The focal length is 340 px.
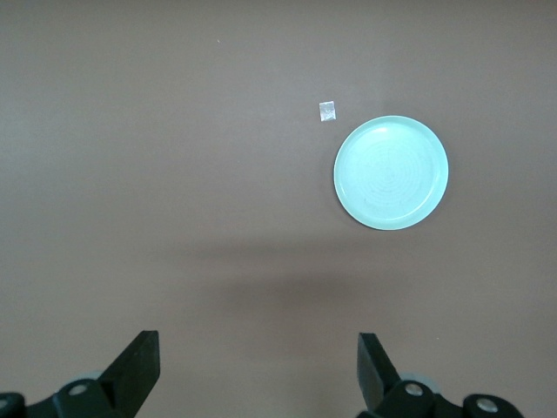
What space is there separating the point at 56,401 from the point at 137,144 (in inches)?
20.94

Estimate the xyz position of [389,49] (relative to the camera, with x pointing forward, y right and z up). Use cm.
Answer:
(53.5, 17.2, 26.1)

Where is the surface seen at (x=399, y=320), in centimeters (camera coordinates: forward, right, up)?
(58.9, 20.6, -19.0)

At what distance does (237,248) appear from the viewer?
58.6 centimetres

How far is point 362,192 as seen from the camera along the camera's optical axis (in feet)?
1.848

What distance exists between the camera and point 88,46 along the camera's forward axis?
21.76 inches

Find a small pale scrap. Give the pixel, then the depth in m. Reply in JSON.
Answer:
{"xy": [327, 111], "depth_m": 0.551}

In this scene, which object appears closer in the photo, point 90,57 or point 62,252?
point 90,57

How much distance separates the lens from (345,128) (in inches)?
21.77

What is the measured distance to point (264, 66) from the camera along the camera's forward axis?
546mm

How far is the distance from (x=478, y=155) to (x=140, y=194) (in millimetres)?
570

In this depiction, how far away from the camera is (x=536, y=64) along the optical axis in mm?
528

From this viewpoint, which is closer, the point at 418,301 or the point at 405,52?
the point at 405,52

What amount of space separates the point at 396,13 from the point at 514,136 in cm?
27.5

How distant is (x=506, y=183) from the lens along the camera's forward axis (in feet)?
1.812

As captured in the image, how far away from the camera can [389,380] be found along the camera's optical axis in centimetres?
11.3

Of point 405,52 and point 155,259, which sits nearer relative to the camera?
point 405,52

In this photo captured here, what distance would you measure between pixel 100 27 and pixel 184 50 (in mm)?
145
